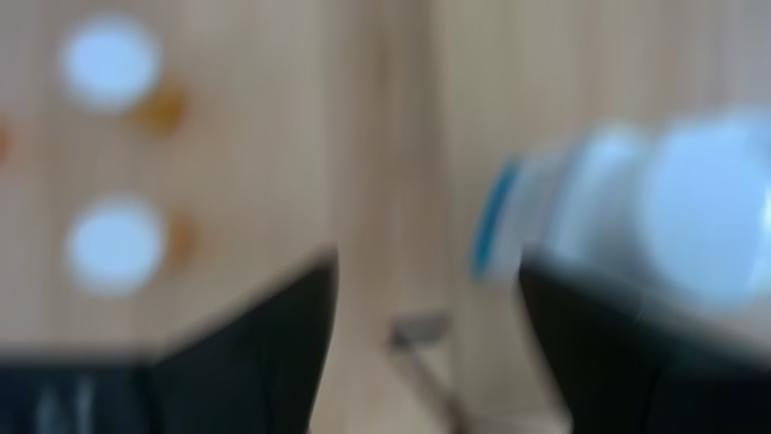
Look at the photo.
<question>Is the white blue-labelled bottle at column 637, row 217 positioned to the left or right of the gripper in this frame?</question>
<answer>Right.</answer>
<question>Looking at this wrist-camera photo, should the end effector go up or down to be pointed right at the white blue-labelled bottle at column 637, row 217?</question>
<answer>Up.</answer>
